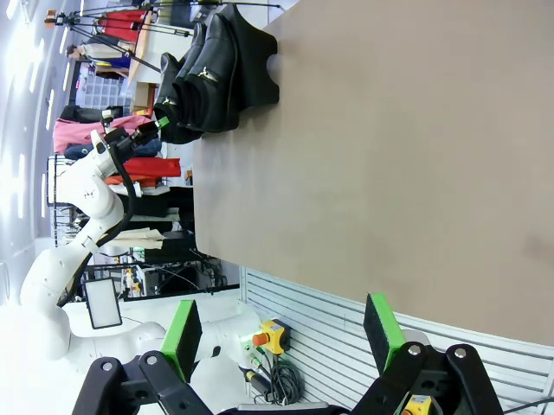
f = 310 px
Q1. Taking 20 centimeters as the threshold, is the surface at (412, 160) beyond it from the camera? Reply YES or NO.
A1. YES

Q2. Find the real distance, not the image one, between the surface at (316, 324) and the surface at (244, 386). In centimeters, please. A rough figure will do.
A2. Approximately 67 centimeters

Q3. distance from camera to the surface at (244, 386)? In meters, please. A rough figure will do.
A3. Approximately 1.21 meters

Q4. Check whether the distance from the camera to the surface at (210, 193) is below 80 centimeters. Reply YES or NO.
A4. NO

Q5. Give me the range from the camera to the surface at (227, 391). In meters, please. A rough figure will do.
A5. Approximately 1.20 meters

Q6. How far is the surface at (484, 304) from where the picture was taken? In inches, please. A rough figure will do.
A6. Approximately 12 inches

